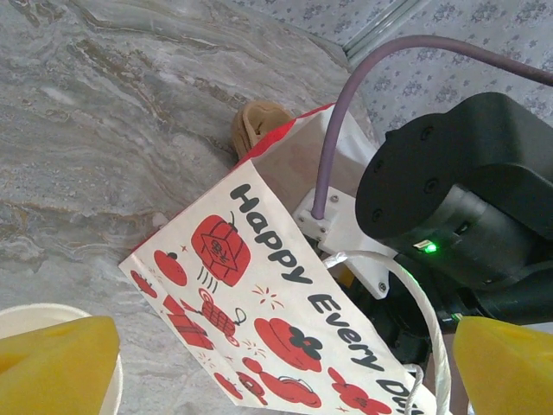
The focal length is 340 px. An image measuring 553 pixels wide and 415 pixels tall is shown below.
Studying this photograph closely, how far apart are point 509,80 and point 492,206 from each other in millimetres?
742

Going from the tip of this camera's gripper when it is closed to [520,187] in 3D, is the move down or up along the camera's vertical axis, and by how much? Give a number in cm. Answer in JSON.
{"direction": "up", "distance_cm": 4.2}

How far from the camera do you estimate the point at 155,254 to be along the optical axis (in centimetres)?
29.9

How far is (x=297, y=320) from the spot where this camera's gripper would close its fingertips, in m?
0.140

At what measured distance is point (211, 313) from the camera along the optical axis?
11.49 inches

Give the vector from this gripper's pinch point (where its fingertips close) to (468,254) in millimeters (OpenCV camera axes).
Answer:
(70, -17, 35)

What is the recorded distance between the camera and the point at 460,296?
18.2 centimetres

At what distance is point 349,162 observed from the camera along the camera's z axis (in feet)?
0.903

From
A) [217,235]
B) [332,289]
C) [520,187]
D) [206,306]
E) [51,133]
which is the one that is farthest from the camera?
[51,133]

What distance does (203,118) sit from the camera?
0.505 m

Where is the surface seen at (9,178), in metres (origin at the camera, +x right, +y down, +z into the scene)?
(-0.263, -0.029, 0.324)

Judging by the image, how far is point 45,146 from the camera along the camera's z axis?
13.97 inches

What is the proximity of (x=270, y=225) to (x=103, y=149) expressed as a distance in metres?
0.291

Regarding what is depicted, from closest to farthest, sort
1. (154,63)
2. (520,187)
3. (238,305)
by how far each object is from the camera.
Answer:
(520,187) < (238,305) < (154,63)

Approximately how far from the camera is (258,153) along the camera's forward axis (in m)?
0.234

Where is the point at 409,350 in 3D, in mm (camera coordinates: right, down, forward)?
(81, 90, 213)

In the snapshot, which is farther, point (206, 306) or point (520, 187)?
point (206, 306)

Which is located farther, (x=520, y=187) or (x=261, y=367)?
(x=261, y=367)

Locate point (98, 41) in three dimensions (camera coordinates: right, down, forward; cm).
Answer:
(-23.8, -21.6, 43.6)

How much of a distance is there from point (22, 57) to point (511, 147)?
469mm

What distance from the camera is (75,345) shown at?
76 mm

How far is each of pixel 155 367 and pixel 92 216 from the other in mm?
172

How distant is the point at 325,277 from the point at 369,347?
0.053m

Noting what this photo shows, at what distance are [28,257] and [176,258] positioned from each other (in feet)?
0.506

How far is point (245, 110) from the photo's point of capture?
1.514 ft

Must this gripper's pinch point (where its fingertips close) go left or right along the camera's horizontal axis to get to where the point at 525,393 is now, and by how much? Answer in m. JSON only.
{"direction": "right", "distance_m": 0.048}

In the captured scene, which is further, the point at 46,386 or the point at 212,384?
the point at 212,384
